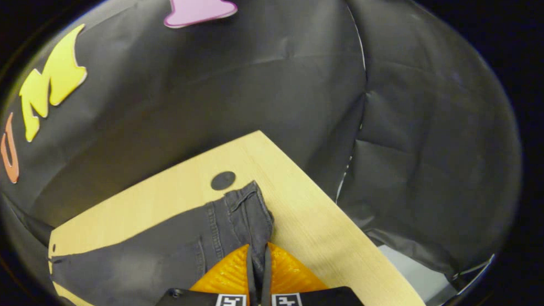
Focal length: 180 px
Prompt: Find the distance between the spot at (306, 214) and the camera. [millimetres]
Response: 242 mm

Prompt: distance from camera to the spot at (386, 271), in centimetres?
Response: 13.8 cm

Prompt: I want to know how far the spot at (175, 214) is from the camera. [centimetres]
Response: 27.0 cm

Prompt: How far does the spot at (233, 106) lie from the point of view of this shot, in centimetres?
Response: 43.7 cm

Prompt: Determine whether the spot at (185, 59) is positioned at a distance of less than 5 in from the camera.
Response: nope

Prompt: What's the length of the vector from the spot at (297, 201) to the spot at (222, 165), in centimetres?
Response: 20.4 cm

